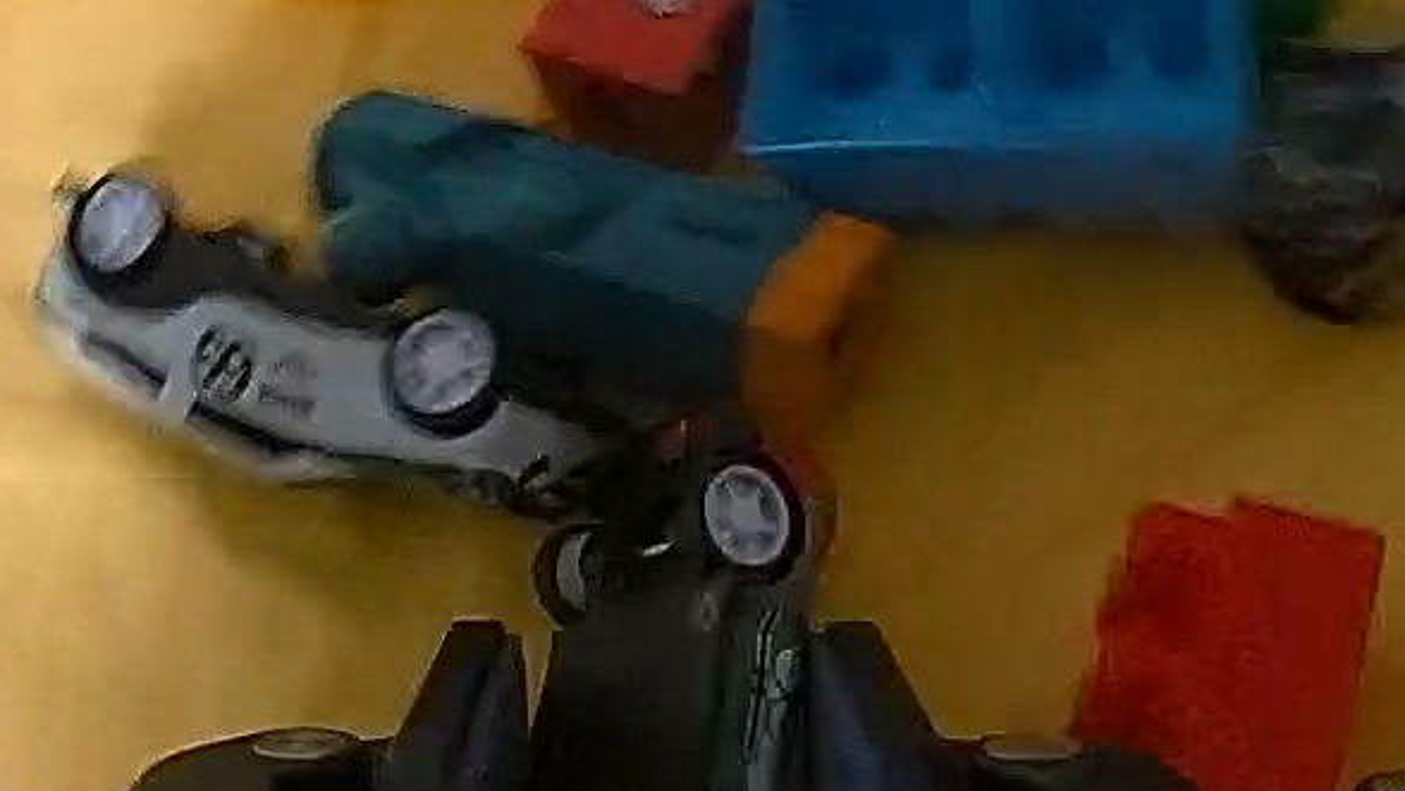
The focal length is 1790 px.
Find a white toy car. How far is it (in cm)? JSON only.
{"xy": [280, 350], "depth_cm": 16.5}
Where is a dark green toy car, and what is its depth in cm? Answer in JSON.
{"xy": [663, 763], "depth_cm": 13.3}
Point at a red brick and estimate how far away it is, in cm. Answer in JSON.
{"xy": [1236, 646], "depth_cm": 14.0}
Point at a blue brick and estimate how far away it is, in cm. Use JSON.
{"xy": [997, 84], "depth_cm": 16.8}
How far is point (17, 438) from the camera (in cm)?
18.5
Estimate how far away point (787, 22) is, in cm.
17.7
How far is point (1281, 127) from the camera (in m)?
0.169
